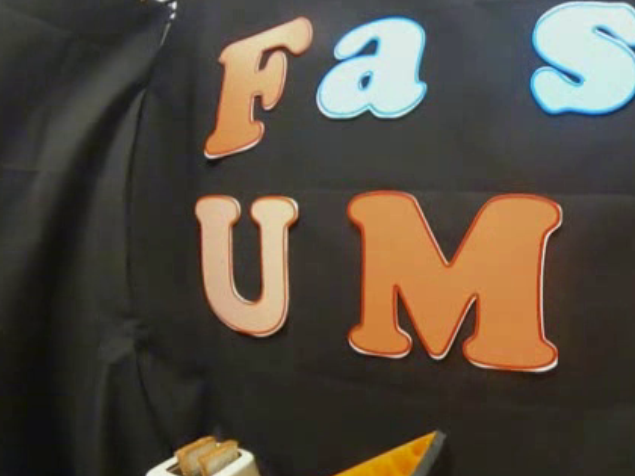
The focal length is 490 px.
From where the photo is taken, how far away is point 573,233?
0.608 meters

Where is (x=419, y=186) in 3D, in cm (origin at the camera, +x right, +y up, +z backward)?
(15.7, 9.1, -75.4)

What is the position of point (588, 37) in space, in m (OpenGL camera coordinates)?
(0.390, 0.374, -0.633)

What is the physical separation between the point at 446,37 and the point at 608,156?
1.234 ft

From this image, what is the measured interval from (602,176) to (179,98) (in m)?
0.964

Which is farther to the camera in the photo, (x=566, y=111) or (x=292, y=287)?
(x=292, y=287)

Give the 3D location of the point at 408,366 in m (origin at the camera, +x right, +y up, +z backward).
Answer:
(0.130, -0.225, -0.736)

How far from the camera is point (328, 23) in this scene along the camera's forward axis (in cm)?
92.8

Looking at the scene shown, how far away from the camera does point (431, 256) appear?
0.720m

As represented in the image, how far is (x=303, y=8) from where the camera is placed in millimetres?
981

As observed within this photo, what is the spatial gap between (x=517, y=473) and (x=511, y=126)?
613 millimetres

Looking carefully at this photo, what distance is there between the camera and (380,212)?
776 millimetres

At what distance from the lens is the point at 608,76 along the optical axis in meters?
0.609

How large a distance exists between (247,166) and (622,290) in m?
0.721

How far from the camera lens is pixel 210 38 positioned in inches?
44.50

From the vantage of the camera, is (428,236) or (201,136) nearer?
(428,236)

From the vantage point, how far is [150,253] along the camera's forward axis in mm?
1099

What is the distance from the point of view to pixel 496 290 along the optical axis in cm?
66.1

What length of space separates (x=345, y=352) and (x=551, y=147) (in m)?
0.496

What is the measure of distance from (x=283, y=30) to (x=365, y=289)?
0.647 m

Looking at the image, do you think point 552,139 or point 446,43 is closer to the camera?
point 552,139

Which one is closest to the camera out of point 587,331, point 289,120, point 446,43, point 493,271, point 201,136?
point 587,331

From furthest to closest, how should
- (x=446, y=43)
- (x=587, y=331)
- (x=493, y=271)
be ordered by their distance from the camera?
1. (x=446, y=43)
2. (x=493, y=271)
3. (x=587, y=331)
